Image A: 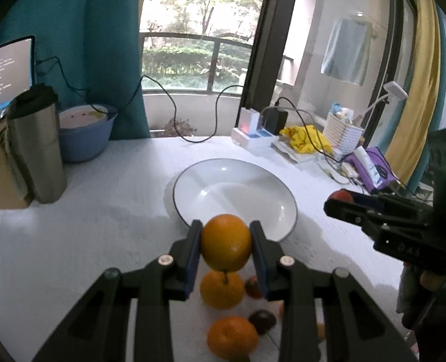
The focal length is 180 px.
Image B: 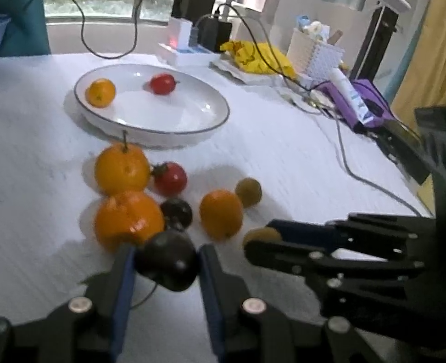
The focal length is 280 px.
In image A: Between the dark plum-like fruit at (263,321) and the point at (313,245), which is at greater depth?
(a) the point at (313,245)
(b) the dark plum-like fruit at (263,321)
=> a
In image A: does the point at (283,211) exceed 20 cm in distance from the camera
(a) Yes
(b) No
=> a
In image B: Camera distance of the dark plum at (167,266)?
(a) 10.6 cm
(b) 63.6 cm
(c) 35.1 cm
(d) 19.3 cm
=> a
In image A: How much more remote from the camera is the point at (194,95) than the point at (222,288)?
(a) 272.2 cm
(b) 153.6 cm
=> b
